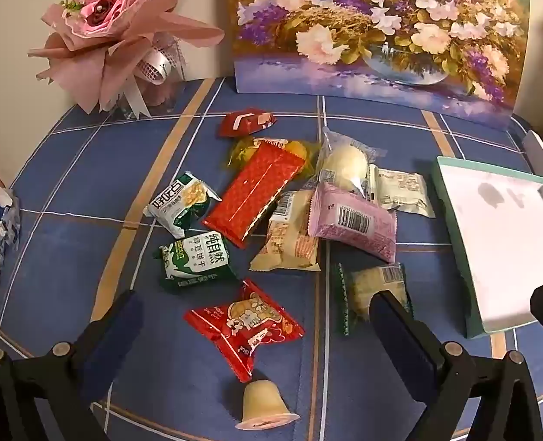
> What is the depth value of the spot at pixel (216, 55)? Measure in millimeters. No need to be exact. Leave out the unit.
472
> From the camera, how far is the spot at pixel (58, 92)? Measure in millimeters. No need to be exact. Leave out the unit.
498
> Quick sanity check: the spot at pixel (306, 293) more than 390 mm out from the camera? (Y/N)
N
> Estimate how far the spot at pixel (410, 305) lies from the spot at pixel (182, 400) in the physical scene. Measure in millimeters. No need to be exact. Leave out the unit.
231
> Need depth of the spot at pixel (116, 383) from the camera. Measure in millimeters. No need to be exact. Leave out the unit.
191
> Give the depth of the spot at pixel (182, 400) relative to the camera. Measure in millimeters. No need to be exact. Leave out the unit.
188
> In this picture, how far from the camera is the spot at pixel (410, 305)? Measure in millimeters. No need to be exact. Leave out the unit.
225
